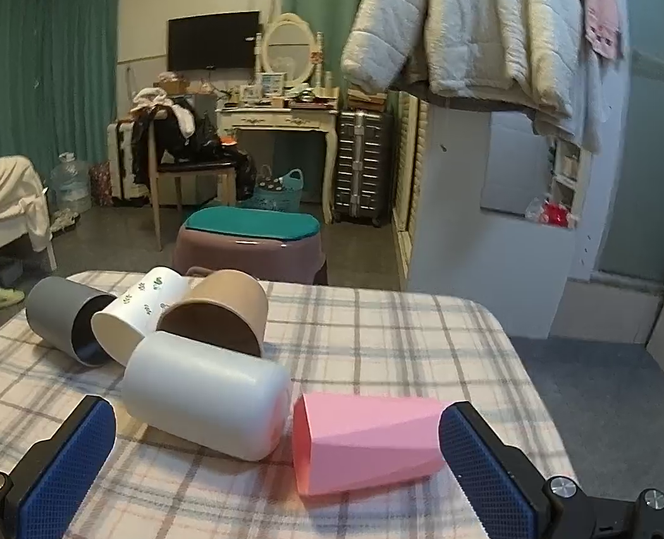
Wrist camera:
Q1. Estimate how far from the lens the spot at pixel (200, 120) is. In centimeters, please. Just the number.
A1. 187.7

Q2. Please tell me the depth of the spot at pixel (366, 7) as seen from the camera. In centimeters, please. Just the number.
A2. 81.7

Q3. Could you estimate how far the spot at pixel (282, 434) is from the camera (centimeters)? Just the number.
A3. 26.9

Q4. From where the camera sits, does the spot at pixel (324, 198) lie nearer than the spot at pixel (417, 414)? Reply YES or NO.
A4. NO.

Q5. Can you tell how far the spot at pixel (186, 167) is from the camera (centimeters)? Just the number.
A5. 174.0

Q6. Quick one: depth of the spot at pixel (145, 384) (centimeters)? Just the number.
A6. 22.4

